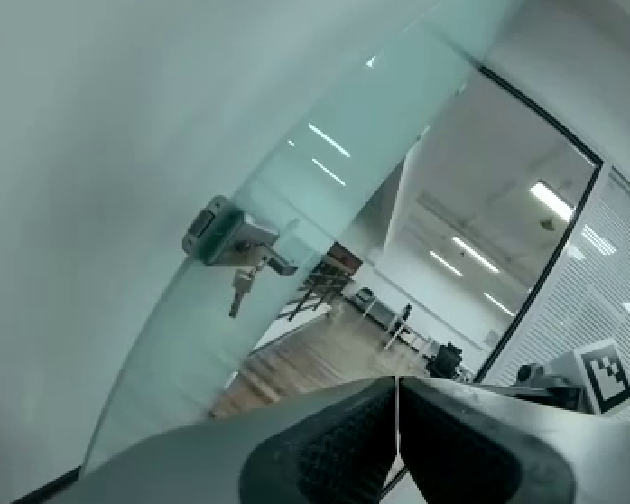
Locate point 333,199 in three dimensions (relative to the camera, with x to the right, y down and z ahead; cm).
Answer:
(4.3, -13.3, 69.1)

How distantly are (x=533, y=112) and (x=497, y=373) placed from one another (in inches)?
51.57

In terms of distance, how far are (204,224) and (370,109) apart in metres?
0.344

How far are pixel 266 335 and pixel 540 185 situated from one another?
9.593 feet

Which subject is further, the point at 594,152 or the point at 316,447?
the point at 594,152

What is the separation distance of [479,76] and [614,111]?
0.854 m

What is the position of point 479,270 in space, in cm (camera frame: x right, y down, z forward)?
(261.9, 31.0, 385.2)

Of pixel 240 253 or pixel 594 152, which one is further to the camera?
pixel 594 152

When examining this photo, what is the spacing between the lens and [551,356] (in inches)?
35.36

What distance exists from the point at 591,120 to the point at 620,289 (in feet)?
3.107

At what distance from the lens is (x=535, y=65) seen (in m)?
0.960

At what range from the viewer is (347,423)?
0.080 m

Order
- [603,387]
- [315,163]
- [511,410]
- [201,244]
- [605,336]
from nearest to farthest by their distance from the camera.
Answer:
1. [511,410]
2. [603,387]
3. [201,244]
4. [315,163]
5. [605,336]

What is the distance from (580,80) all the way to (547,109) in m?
0.360

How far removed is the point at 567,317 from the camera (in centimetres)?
89.5

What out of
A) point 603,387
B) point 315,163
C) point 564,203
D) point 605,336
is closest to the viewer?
point 603,387

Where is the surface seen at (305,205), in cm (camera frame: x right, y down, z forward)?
(-1.9, -9.3, 54.7)

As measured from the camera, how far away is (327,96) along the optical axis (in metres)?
0.304

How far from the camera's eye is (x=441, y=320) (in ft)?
13.090

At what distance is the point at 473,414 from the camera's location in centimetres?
6.5

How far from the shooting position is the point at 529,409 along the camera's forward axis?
0.060 meters

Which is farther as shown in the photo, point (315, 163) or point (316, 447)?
point (315, 163)

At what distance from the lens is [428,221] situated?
13.390 feet
